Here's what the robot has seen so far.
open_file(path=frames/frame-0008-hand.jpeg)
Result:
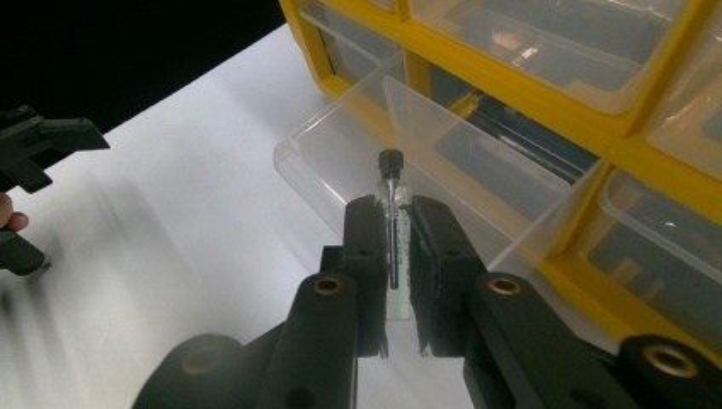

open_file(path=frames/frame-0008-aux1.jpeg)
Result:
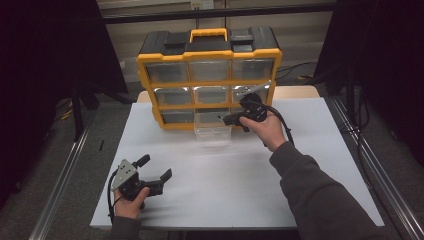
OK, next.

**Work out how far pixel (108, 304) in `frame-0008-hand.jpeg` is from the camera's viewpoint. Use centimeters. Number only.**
28.6

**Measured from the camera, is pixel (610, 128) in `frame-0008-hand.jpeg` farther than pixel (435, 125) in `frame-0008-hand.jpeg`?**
no

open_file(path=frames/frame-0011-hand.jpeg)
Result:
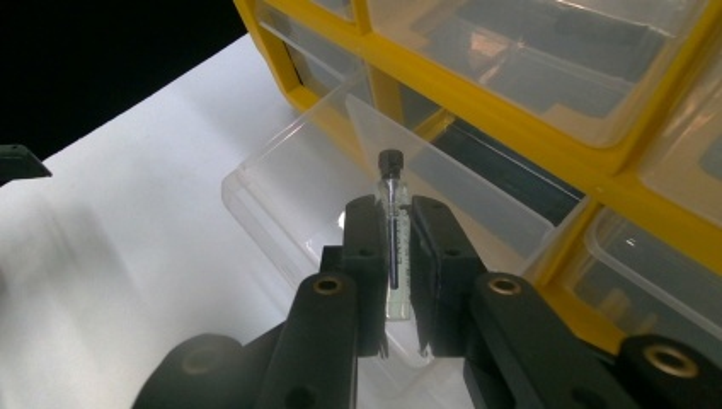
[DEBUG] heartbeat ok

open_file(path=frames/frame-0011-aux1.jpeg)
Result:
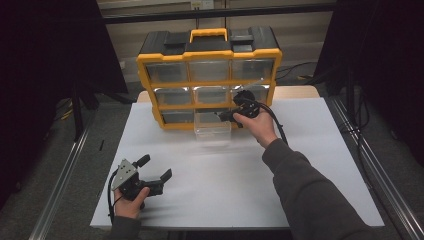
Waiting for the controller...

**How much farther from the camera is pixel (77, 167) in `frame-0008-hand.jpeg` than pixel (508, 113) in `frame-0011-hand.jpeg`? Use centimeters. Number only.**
25.3

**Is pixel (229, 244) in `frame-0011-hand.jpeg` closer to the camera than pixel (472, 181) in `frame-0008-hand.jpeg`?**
no

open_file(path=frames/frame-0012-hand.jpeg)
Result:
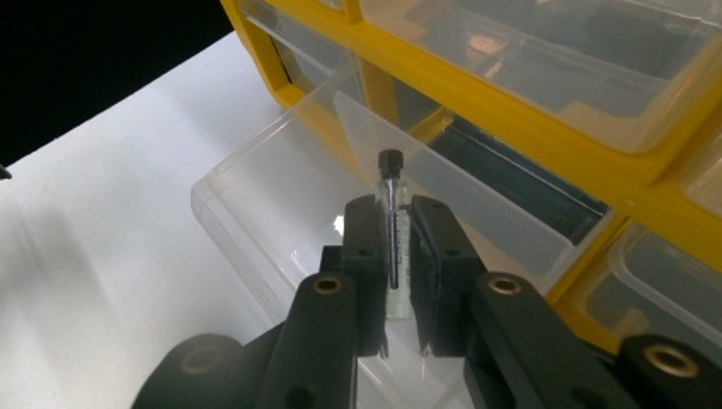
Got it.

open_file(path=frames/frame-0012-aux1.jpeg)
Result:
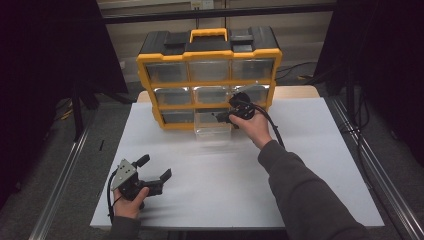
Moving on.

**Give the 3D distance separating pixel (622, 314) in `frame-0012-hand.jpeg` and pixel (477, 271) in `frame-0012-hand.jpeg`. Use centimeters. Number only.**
10.9

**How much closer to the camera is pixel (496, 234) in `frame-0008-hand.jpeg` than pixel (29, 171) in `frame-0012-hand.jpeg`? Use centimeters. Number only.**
10.6

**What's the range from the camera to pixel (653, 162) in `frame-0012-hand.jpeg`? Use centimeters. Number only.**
9.1

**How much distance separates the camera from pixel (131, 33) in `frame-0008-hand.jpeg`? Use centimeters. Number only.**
56.9

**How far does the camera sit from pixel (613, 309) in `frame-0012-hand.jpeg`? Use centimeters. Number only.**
14.7

